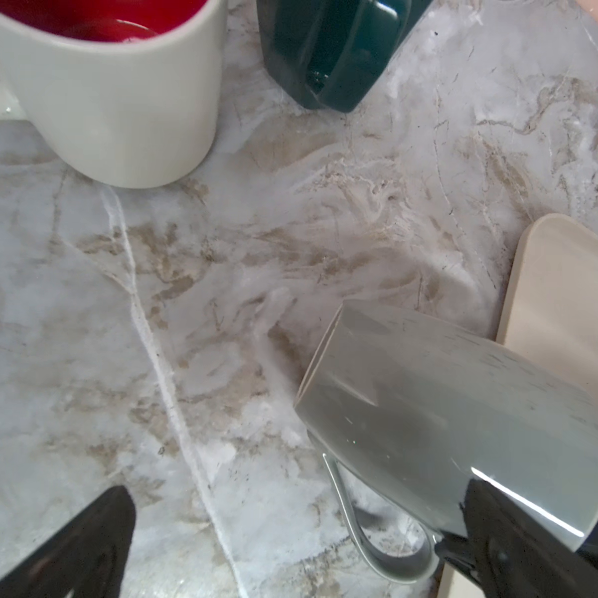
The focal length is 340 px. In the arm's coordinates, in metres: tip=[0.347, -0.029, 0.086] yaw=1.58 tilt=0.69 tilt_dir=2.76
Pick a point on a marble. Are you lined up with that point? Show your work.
Marble: at (75, 333)
Where the gripper would land if lowered vertically: (255, 445)
Offset right in the image ≈ -0.082 m
Offset up in the image ≈ 0.051 m
Image right, in the arm's axes = (cos(yaw), sin(yaw)) = (cos(1.58), sin(1.58)) = (-0.009, 1.000)
Image up, in the arm's axes = (-sin(yaw), cos(yaw)) = (-1.000, -0.009)
Move = offset right × image right + offset up × image up = -0.082 × (-0.009, 1.000) + 0.051 × (-1.000, -0.009) = (-0.050, -0.082) m
New position = tip + move = (0.347, -0.029) + (-0.050, -0.082) = (0.297, -0.111) m
Length of the move = √((-0.050)² + (-0.082)²) = 0.096 m
Lined up (within 0.02 m)? 0.096 ≥ 0.02, so no
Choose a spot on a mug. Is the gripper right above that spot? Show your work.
Mug: at (119, 104)
Where the gripper would land if lowered vertically: (255, 445)
Offset right in the image ≈ -0.057 m
Offset up in the image ≈ 0.115 m
Image right, in the arm's axes = (cos(yaw), sin(yaw)) = (cos(1.58), sin(1.58)) = (-0.009, 1.000)
Image up, in the arm's axes = (-sin(yaw), cos(yaw)) = (-1.000, -0.009)
Move = offset right × image right + offset up × image up = -0.057 × (-0.009, 1.000) + 0.115 × (-1.000, -0.009) = (-0.114, -0.058) m
New position = tip + move = (0.347, -0.029) + (-0.114, -0.058) = (0.233, -0.087) m
Length of the move = √((-0.114)² + (-0.058)²) = 0.128 m
Lined up (within 0.02 m)? 0.128 ≥ 0.02, so no
